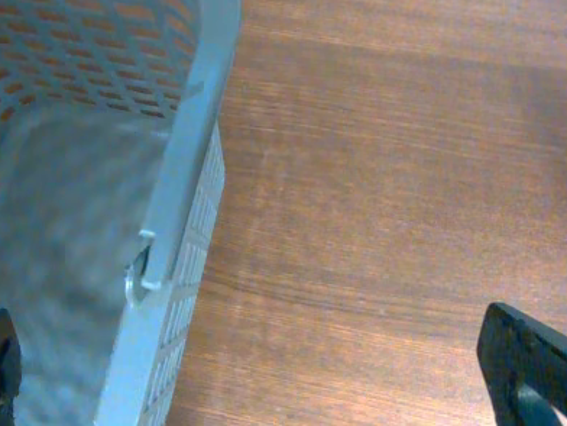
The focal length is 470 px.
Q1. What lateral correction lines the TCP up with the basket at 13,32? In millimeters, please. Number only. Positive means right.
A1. -179

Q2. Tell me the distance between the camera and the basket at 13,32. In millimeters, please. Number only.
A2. 352

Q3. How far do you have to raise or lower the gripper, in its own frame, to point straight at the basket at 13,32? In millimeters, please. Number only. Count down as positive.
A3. -8

